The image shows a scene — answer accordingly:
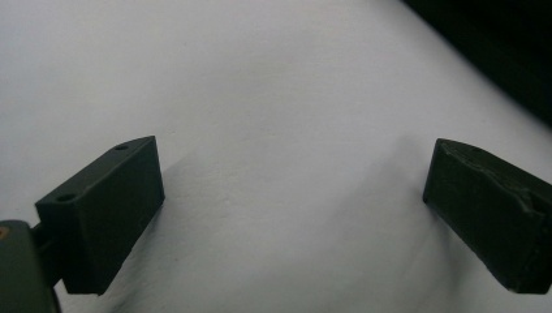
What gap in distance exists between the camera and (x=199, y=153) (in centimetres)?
10.6

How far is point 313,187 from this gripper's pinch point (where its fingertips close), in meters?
0.014

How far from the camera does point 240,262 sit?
90 millimetres

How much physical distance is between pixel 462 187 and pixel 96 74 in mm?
140

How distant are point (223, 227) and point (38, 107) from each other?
0.091 metres

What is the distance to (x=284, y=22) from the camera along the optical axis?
0.136m

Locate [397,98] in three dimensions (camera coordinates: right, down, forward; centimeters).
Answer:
(5.1, -2.5, 11.9)

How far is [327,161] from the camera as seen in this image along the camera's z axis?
0.106 meters

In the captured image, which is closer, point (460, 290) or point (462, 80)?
point (460, 290)

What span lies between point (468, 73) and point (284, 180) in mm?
98

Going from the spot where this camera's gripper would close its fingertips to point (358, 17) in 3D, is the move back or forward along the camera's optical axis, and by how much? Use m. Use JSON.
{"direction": "forward", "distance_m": 0.027}

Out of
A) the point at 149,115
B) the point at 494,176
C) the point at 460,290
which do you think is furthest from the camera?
the point at 149,115

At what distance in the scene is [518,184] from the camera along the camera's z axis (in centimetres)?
6.0

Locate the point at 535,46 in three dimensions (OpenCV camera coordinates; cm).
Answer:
(10.9, -4.6, 11.8)

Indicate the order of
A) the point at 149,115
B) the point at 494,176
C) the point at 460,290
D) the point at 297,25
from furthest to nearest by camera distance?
1. the point at 297,25
2. the point at 149,115
3. the point at 460,290
4. the point at 494,176

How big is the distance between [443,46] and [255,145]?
4.01 inches

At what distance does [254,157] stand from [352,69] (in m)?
0.060

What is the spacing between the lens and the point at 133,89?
11.7 centimetres

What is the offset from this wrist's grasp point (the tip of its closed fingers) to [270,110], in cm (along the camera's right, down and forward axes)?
(-1.2, -2.1, 0.3)

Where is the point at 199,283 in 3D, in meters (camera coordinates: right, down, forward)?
(-0.024, 0.039, 0.087)

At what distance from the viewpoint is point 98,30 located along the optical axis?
131 mm

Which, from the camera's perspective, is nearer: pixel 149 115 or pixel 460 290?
pixel 460 290

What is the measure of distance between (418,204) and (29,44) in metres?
0.177

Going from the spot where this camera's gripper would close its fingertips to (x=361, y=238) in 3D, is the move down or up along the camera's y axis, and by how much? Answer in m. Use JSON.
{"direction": "down", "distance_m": 0.025}

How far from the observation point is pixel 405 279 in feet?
0.293

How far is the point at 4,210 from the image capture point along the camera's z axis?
0.096 m

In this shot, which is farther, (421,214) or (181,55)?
(181,55)
